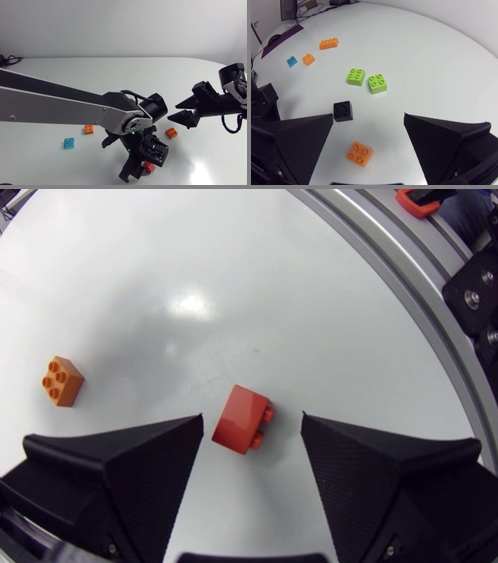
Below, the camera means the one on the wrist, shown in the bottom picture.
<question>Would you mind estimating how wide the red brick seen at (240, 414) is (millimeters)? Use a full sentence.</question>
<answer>The width of the red brick seen at (240, 414) is 21 millimetres.</answer>
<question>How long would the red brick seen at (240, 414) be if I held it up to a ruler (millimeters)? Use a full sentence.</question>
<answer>The maximum extent of the red brick seen at (240, 414) is roughly 32 millimetres.</answer>
